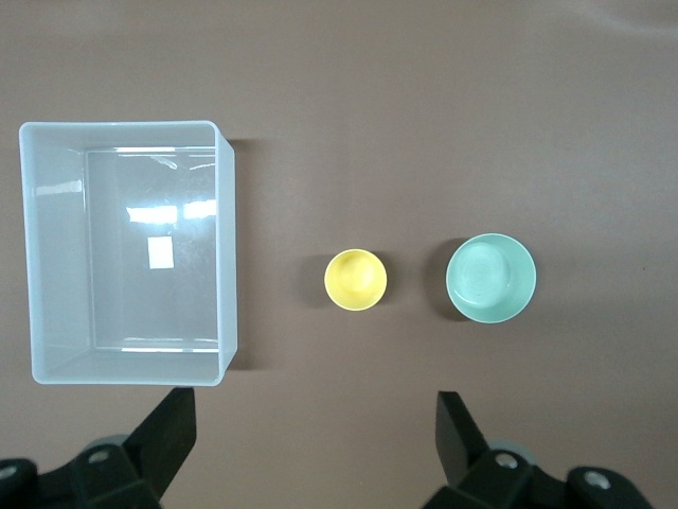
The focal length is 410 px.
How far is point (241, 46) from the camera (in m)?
0.574
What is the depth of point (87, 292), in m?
0.599
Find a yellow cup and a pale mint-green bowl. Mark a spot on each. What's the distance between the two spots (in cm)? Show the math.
Yellow cup: at (355, 280), depth ≈ 58.6 cm
Pale mint-green bowl: at (489, 278), depth ≈ 58.7 cm
Gap in the image plane ≈ 19.3 cm
Depth gap = 58.7 − 58.6 = 0.1 cm
Distance = √(gap in the image plane² + depth gap²) = √(19.3² + 0.1²) = 19.3 cm
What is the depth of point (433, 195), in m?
0.583
